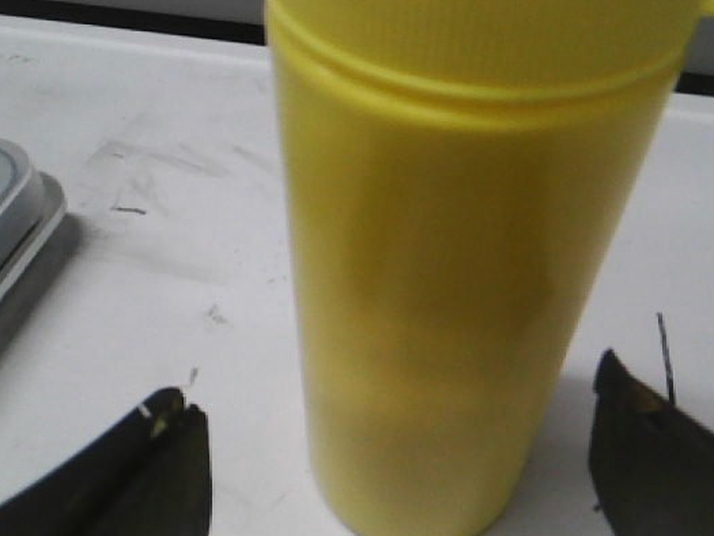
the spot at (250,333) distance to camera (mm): 236
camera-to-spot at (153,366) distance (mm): 226
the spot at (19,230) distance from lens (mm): 230
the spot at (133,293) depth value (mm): 247
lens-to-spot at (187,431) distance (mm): 106
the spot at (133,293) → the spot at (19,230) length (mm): 42
